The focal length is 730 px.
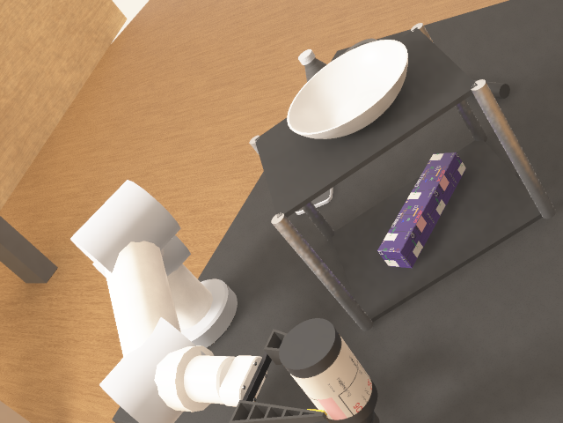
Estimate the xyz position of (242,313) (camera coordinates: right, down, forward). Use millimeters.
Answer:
(-66, 172, 1242)

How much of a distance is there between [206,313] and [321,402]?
48.6cm

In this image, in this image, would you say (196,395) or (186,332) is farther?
(186,332)

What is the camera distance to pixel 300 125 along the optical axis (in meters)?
1.01

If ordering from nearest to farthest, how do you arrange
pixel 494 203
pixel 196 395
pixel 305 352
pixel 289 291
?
pixel 305 352
pixel 196 395
pixel 494 203
pixel 289 291

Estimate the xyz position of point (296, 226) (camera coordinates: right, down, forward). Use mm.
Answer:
(28, 26, 1332)

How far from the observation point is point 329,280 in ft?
3.22

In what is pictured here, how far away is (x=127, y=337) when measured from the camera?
3.194ft

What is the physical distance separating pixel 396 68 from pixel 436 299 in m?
0.32

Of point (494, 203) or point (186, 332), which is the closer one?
point (494, 203)

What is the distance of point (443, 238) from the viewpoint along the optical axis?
1071 millimetres

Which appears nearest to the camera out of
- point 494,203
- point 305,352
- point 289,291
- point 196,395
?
point 305,352

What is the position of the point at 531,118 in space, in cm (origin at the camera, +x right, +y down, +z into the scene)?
(39.5, -14.7, 115.8)

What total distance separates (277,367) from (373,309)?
0.561ft

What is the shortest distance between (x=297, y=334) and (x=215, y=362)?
0.16m

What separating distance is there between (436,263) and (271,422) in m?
0.36

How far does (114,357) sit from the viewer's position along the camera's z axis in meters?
2.79

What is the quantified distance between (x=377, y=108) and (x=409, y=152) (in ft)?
1.29

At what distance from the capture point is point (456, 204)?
3.628 ft

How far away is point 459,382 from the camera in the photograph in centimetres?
88.6

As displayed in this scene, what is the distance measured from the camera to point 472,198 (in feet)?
3.59

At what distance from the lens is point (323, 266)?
0.97m

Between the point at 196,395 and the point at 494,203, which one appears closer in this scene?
the point at 196,395
